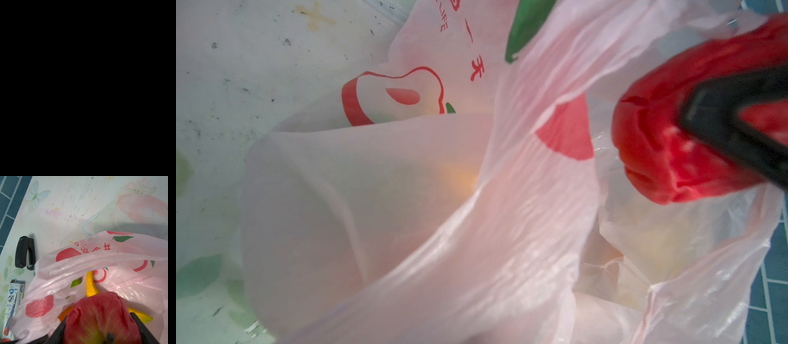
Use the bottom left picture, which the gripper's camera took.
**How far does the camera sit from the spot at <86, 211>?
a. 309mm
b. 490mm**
a.

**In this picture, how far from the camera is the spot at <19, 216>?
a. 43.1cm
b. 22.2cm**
a.

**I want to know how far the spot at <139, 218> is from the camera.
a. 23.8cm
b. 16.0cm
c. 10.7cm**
a.

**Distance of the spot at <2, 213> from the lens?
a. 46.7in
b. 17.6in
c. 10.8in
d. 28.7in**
b.

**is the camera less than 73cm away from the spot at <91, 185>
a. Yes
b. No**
a.

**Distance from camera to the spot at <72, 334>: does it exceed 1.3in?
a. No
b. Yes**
b.

